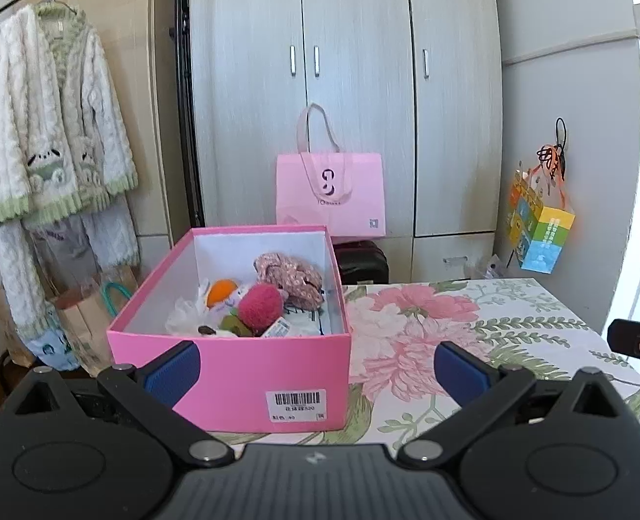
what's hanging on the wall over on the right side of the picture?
a small colourful bag
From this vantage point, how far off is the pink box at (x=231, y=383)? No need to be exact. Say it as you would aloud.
twenty-eight centimetres
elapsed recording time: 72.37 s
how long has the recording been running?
it's been running for 72.37 s.
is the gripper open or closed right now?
wide open
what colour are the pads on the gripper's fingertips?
the pads are dark blue.
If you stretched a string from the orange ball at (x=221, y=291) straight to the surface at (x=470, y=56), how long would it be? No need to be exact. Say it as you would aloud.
one hundred thirteen centimetres
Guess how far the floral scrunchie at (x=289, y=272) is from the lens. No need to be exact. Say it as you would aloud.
forty-seven centimetres
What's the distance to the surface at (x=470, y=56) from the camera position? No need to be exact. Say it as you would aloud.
one hundred four centimetres
